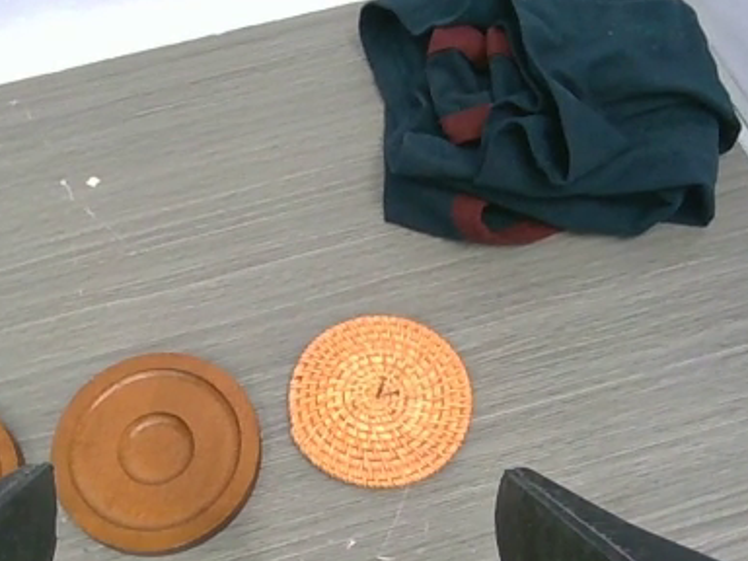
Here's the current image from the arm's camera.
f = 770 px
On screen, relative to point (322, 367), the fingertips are lower.
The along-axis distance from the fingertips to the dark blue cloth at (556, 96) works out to 0.287 m.
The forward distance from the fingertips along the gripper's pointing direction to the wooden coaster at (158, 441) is 0.155 m.
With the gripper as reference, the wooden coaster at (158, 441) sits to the left.
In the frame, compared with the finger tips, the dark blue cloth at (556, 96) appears higher.
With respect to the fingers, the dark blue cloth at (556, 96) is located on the right.
